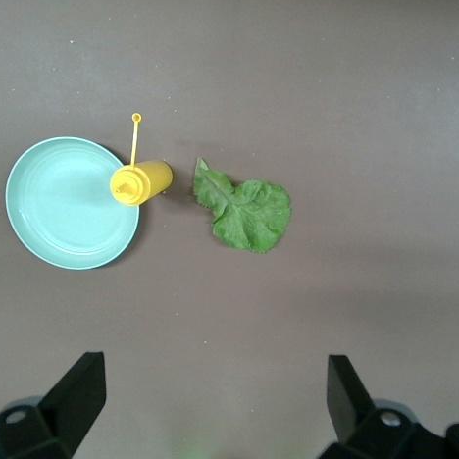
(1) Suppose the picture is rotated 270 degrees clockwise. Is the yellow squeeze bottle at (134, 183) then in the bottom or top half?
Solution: Bottom.
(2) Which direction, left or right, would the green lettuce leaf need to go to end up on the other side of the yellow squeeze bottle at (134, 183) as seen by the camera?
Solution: Left.
